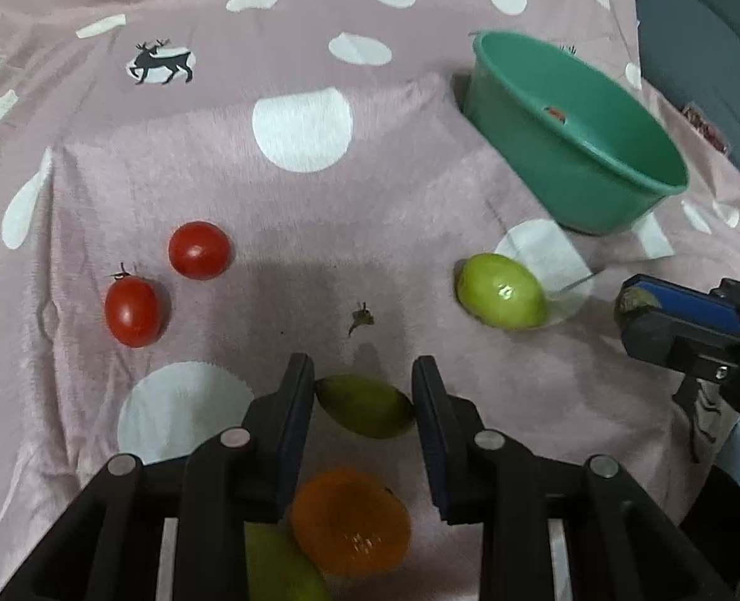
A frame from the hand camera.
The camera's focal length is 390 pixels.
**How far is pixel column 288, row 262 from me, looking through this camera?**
Roughly 19.4 centimetres.

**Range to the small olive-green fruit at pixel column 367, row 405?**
Roughly 11.2 centimetres from the viewpoint.

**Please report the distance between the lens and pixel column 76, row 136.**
Its depth is about 17.1 centimetres.

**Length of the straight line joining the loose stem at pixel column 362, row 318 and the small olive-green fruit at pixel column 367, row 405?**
Straight line: 7.8 centimetres.

